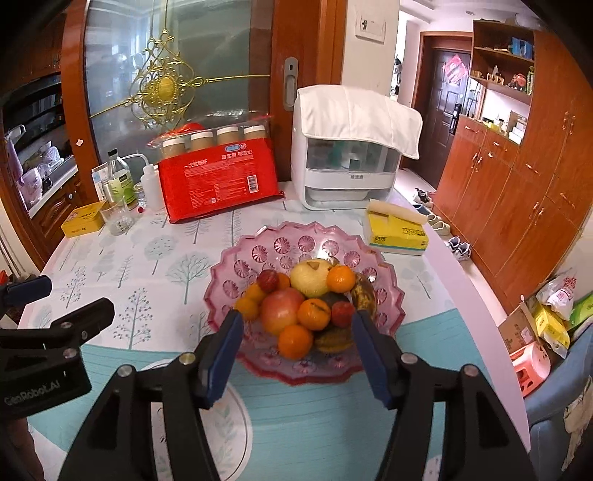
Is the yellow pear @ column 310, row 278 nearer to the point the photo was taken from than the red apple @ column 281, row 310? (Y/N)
N
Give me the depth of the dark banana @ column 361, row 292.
306 mm
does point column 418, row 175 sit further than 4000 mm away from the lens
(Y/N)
N
